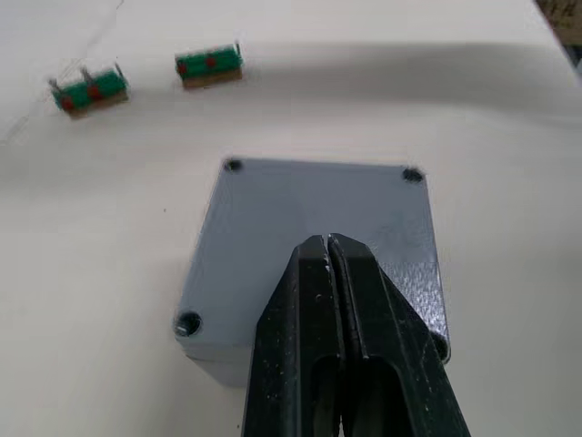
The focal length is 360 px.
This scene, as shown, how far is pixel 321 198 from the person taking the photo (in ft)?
0.399

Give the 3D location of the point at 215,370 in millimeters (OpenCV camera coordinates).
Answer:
(-25, 49, 116)

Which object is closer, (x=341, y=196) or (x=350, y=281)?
(x=350, y=281)

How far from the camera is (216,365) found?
0.111m

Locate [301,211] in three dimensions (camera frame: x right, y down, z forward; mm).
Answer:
(3, -2, 118)

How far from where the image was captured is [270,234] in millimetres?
113

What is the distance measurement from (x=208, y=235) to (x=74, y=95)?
20.7 centimetres

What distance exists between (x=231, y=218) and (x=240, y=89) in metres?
0.179

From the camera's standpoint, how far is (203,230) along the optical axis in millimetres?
116

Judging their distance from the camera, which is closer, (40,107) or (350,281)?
(350,281)

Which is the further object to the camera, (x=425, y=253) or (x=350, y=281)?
(x=425, y=253)

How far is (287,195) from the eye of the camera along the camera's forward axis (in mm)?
123

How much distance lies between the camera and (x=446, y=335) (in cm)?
8.8

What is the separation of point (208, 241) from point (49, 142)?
19.6cm

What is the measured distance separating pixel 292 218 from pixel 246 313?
0.114 feet

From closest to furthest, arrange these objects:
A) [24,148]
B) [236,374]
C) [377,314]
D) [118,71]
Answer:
[377,314], [236,374], [24,148], [118,71]

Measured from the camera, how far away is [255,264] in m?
0.107

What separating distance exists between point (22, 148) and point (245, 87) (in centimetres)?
15.8

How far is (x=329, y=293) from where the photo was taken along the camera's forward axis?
6.9 cm

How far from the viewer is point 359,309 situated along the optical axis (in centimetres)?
6.4

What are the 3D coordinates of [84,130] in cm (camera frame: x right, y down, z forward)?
(-14.4, -6.1, 24.5)

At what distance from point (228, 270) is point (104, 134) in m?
0.190

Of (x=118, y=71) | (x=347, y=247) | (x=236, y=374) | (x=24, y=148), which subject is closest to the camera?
(x=347, y=247)
